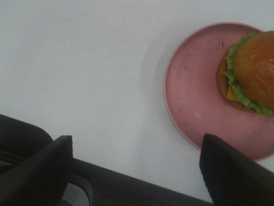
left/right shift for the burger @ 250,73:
13.6 centimeters to the right.
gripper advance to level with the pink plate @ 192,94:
20.0 centimeters.
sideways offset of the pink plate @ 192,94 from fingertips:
8.9 centimeters to the right.
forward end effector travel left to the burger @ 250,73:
14.0 centimeters.
